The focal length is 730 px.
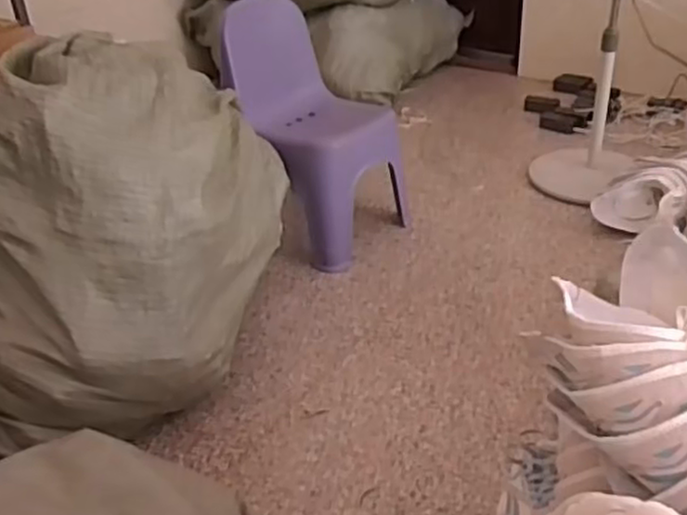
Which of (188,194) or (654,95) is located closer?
(188,194)

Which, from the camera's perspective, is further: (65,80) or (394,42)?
(394,42)

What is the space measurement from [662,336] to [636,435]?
107 millimetres

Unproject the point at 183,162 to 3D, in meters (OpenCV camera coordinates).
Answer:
(-0.251, -0.151, 1.184)

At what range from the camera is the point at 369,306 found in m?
1.56

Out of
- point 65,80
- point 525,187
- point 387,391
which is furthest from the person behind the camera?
point 525,187

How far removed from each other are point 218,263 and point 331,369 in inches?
12.81

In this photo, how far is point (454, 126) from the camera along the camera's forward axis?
2.32 meters

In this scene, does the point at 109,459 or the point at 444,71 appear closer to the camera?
the point at 109,459

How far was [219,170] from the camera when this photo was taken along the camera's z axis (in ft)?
4.18

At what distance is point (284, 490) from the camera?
46.68 inches

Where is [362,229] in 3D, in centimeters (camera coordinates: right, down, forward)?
(5.1, -7.0, 181.9)

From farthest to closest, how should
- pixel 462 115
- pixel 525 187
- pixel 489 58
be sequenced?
pixel 489 58
pixel 462 115
pixel 525 187

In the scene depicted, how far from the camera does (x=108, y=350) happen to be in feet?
3.83

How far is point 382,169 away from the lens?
1.84 m

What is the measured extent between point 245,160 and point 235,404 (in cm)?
45.2

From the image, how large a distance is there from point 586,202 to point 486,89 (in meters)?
0.85

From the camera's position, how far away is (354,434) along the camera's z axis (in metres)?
1.28

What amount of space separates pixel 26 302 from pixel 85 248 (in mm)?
125

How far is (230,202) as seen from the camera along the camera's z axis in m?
1.30

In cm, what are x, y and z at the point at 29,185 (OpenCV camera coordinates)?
(-44.9, -10.5, 109.3)

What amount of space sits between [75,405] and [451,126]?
153.8 centimetres

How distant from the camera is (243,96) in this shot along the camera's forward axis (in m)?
1.63
